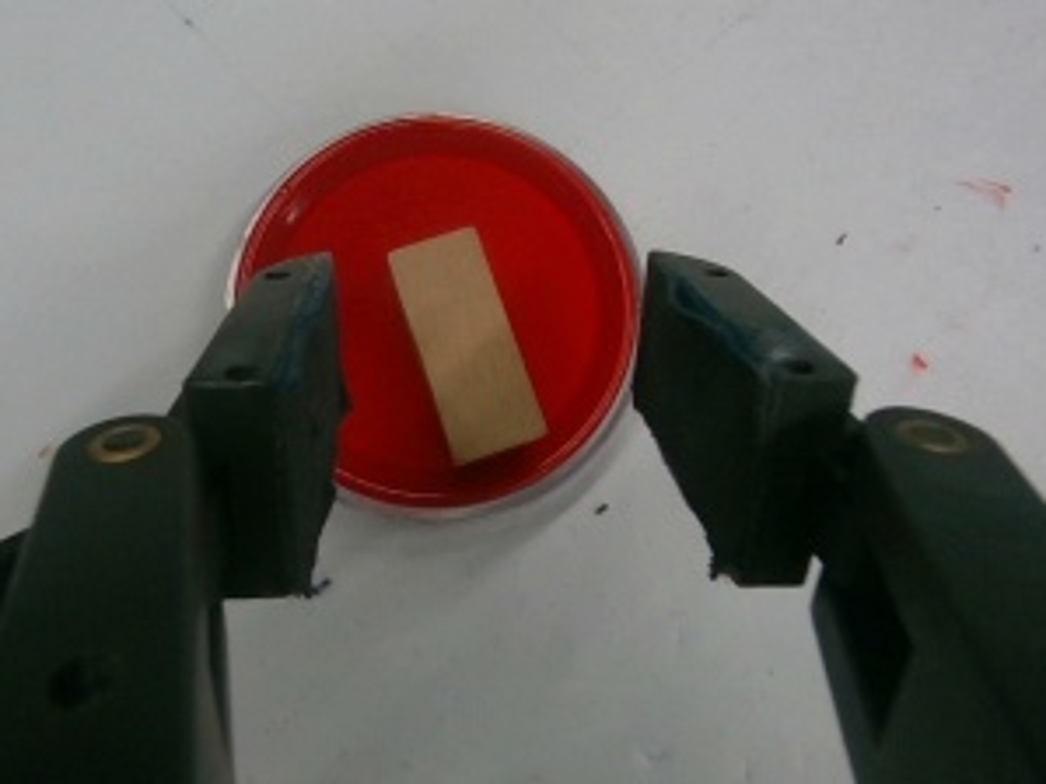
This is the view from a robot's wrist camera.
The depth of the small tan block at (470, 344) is 11.6 centimetres.
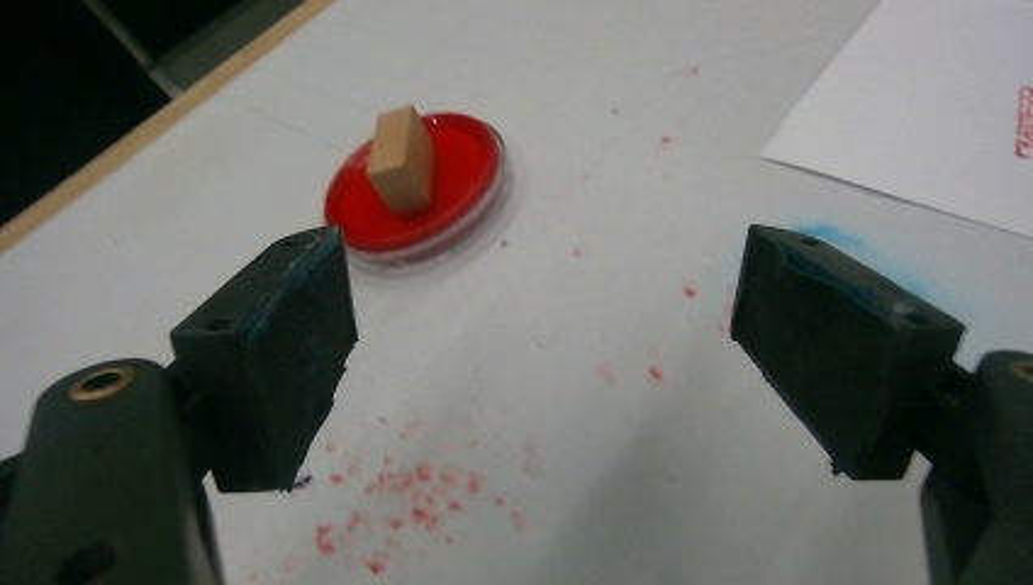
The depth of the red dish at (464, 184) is 19.8 centimetres.
